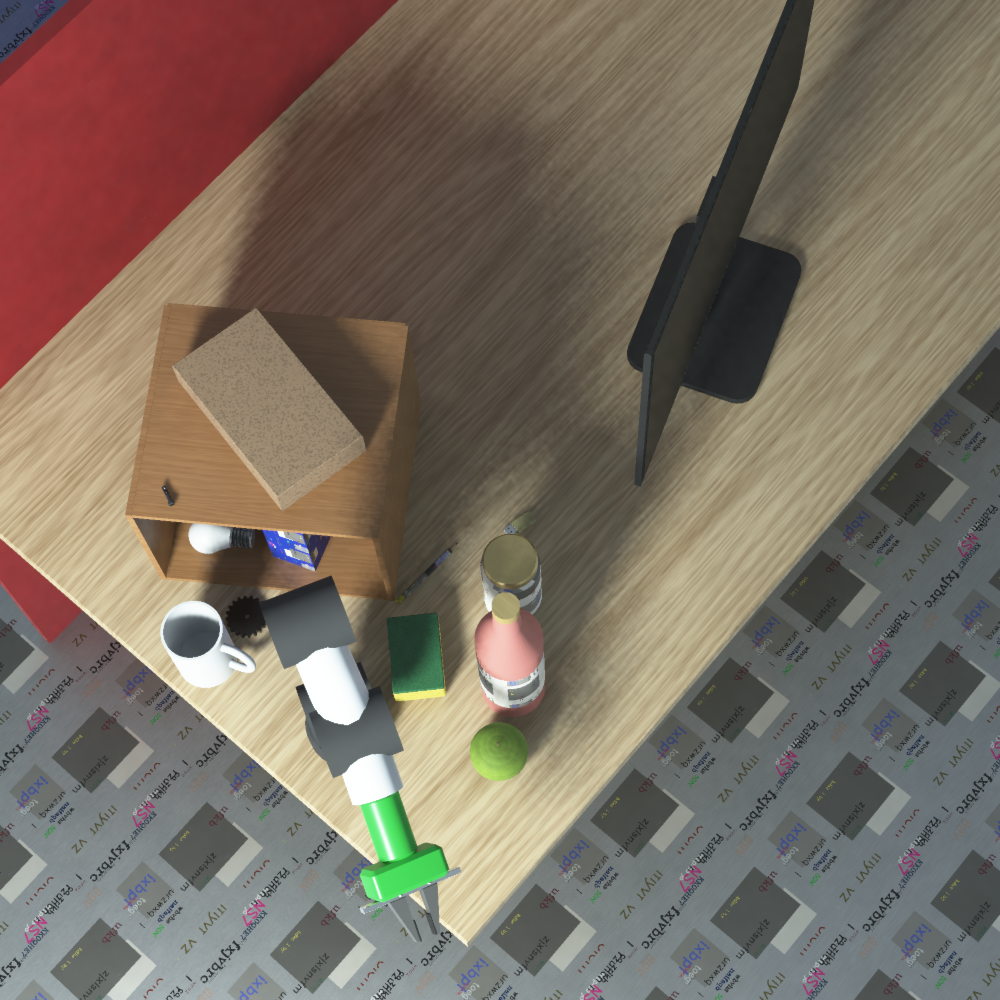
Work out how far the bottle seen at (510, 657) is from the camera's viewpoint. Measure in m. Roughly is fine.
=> 2.3 metres
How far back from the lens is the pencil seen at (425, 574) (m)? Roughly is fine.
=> 2.5 metres
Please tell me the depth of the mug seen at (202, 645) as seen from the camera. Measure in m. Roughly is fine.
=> 2.5 metres
